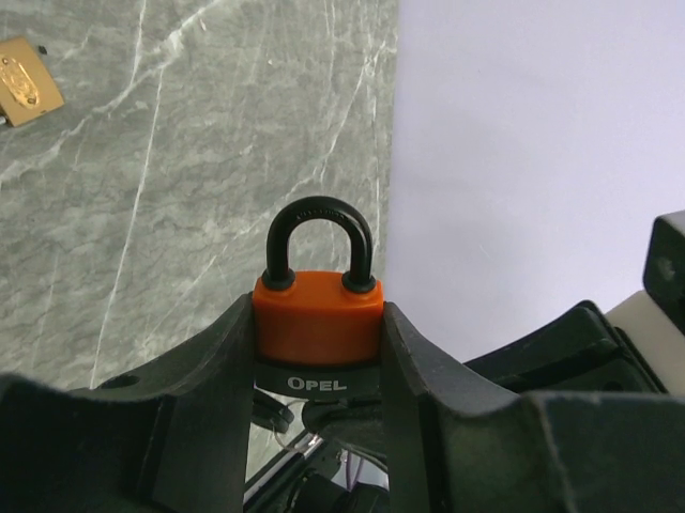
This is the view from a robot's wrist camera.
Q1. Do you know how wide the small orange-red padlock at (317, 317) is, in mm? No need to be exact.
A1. 40

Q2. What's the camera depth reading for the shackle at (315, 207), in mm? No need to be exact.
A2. 122

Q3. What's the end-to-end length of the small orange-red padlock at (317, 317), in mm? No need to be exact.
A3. 64

